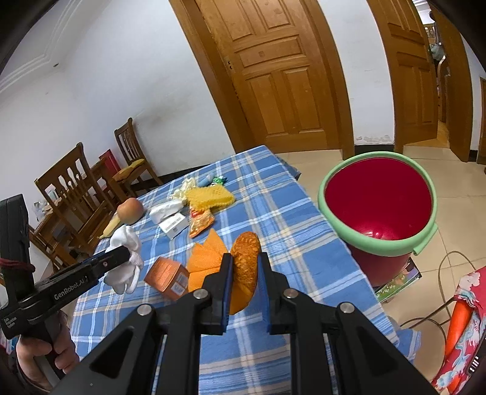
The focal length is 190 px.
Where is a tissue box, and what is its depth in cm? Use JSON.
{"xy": [175, 225], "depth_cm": 33.0}
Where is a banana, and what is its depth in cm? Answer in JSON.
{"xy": [111, 226], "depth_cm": 42.8}
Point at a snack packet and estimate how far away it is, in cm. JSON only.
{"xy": [200, 223], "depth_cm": 31.6}
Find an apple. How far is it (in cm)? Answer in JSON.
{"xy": [131, 210], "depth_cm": 41.1}
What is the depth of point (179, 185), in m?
0.509
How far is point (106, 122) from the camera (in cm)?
163.7
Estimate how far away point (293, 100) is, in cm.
128.9
